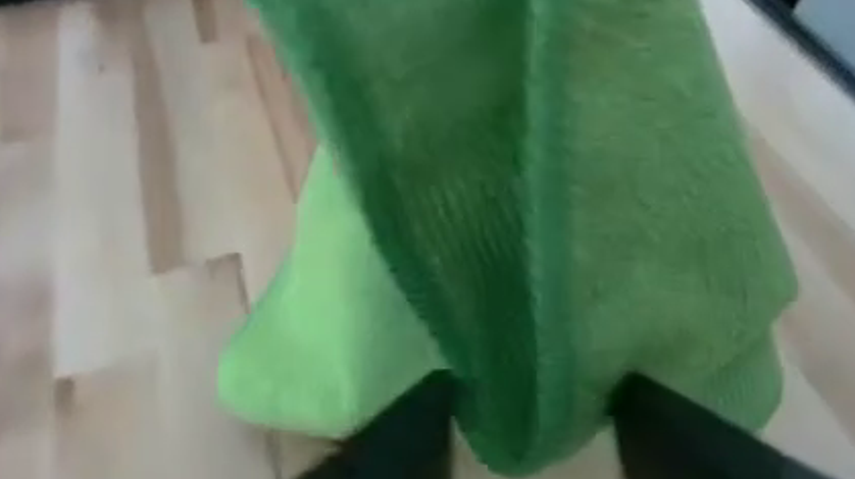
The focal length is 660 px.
> How much do I need to move up or down, in my own frame, to center the gripper on the soft teal microfiber towel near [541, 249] in centimeters?
up: 2.7
> How far away from the viewer does the soft teal microfiber towel sit in centimeters? Just the number.
9.6
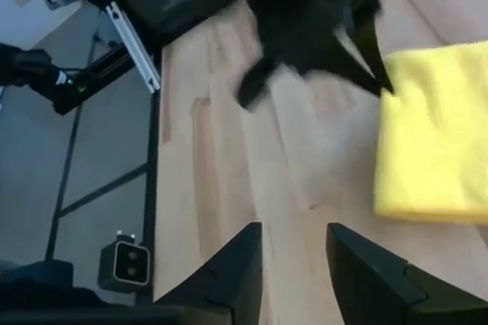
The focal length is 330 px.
> How far away from the viewer does the yellow towel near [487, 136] sit in centimeters? Just the number.
24.7
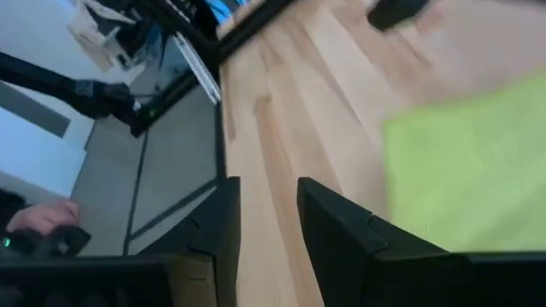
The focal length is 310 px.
> How far away from the viewer does the lime green towel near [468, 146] sit in centimeters? Just the number.
23.4
